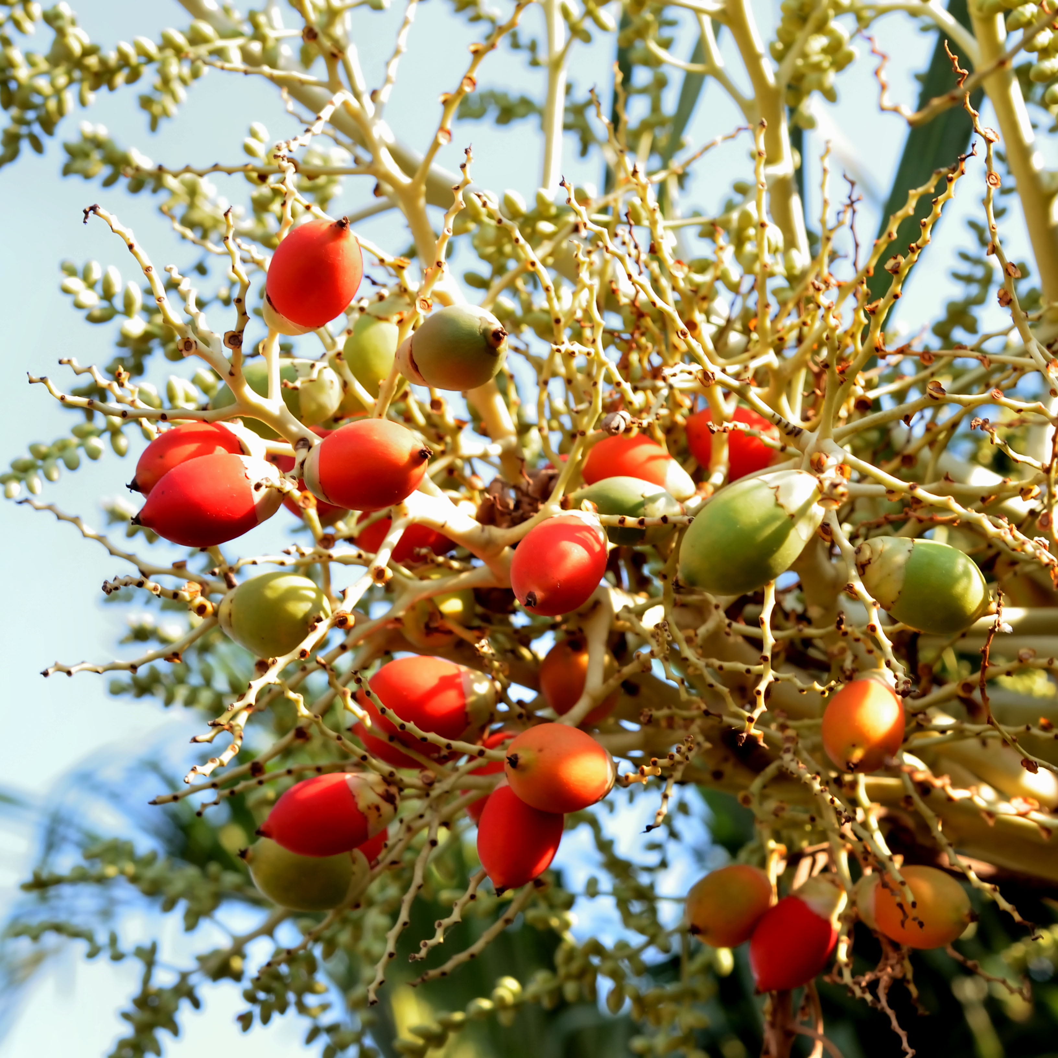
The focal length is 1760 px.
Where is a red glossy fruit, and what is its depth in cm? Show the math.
Location: (211, 499)
Edge pixels: (132, 522), (278, 480)
Span in the image = √((278 − 132)² + (522 − 480)²) = 152 px
Physical span ≈ 4.8 cm
Depth = focal length × physical span / span in the image = 1760 × 4.8 / 152 = 55.6 cm
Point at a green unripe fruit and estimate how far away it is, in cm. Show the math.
Location: (750, 532)
Edge pixels: (684, 582), (818, 483)
Span in the image = √((818 − 684)² + (582 − 483)²) = 167 px
Physical span ≈ 5.2 cm
Depth = focal length × physical span / span in the image = 1760 × 5.2 / 167 = 54.8 cm
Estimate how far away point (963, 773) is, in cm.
71.4
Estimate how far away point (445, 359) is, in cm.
57.2
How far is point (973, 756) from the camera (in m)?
0.71
